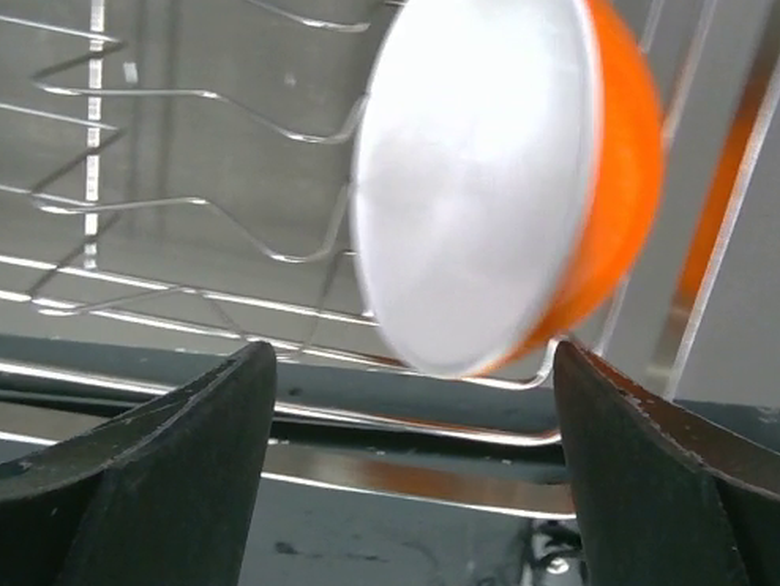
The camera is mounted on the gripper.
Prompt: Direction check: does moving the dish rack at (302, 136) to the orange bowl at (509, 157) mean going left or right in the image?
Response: right

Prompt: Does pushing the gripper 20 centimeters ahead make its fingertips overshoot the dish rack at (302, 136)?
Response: yes

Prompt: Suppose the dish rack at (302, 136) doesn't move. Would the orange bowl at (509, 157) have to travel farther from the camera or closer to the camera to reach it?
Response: farther

